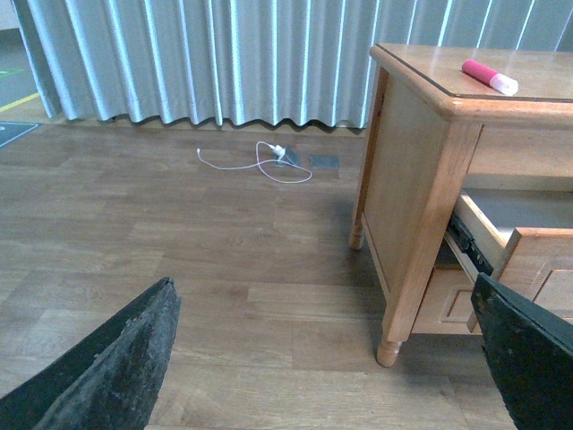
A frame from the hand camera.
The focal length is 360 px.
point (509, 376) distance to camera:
0.08m.
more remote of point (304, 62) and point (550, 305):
Point (304, 62).
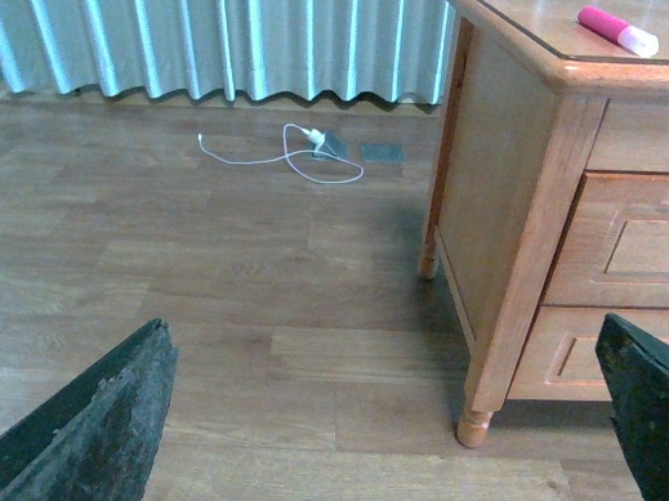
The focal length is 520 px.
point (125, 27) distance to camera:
1.48m.
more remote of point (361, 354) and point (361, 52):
Point (361, 52).
